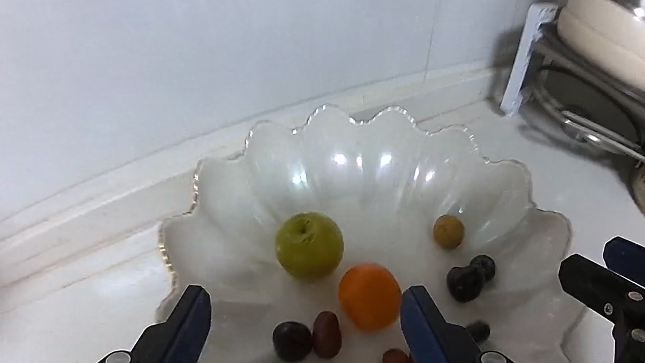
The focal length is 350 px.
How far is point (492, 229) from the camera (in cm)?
26.2
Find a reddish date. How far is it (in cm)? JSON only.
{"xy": [327, 335], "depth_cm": 21.4}
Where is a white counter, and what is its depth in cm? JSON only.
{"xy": [40, 327], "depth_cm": 22.7}
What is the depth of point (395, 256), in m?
0.274
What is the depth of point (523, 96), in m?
0.423
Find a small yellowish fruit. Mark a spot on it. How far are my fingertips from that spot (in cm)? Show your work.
Where the fingertips would meet: at (304, 292), depth ≈ 13.1 cm
Small yellowish fruit: at (448, 233), depth ≈ 26.6 cm
Forward = object depth - fingertip depth = 26.6 - 13.1 = 13.5 cm
Right of the fingertips ≈ 11.5 cm
Down from the fingertips ≈ -0.9 cm
Total distance = √(forward² + right² + down²) = √(13.5² + 11.5² + (-0.9)²) = 17.8 cm
